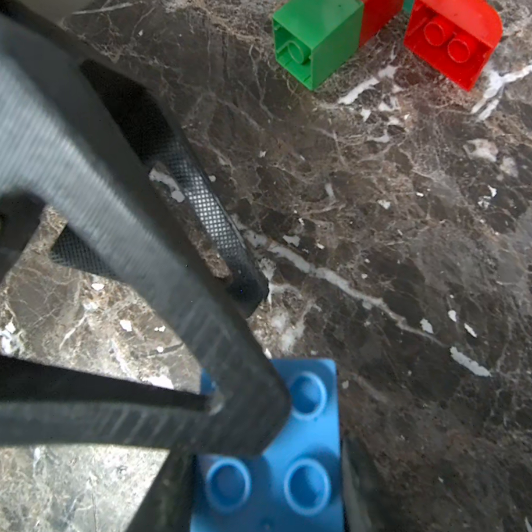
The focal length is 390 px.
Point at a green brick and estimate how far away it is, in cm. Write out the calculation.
Location: (315, 22)
Edges: (290, 0), (346, 60)
Apparent size = √((346 - 290)² + (60 - 0)²) = 82 px
True size ≈ 4.3 cm
Distance from the camera = focal length × true size / apparent size = 390 × 4.3 / 82 = 20.5 cm
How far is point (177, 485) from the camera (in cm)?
7.5
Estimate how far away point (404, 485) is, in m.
0.165
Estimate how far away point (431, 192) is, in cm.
20.3
